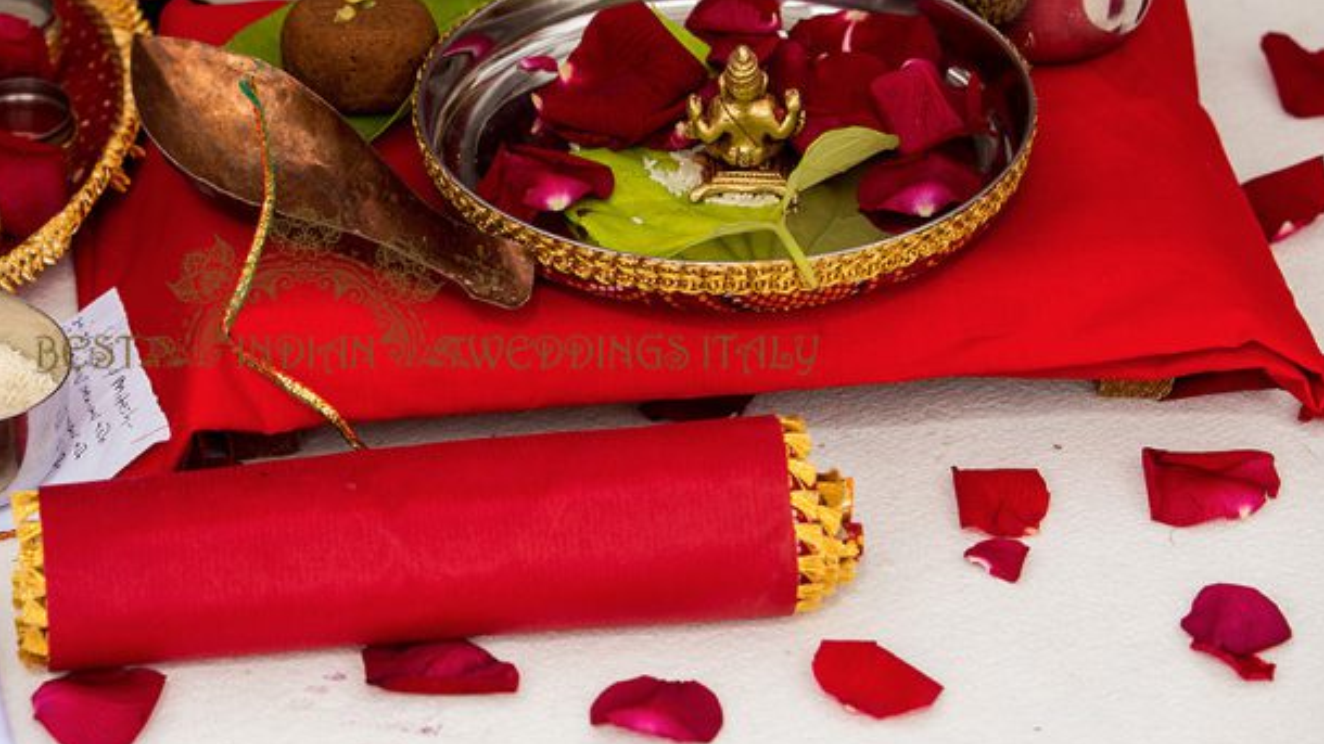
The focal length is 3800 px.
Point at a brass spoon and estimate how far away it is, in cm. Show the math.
Position in the image: (304, 161)
Edge pixels: (135, 63), (530, 291)
Size in pixels = √((530 − 135)² + (291 − 63)²) = 456 px
True size ≈ 14.7 cm
Depth = focal length × true size / size in pixels = 3800 × 14.7 / 456 = 122.5 cm
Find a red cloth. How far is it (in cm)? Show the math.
Position in the image: (993, 306)
Edge pixels: (85, 298), (1268, 252)
Size in pixels = √((1268 − 85)² + (298 − 252)²) = 1184 px
True size ≈ 37.9 cm
Depth = focal length × true size / size in pixels = 3800 × 37.9 / 1184 = 121.6 cm
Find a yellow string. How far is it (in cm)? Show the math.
Position in the image: (250, 278)
Edge pixels: (242, 83), (352, 447)
Size in pixels = √((352 − 242)² + (447 − 83)²) = 380 px
True size ≈ 12.1 cm
Depth = focal length × true size / size in pixels = 3800 × 12.1 / 380 = 121.0 cm
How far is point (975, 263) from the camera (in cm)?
122.0
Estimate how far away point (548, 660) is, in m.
1.18
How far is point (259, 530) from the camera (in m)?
1.15
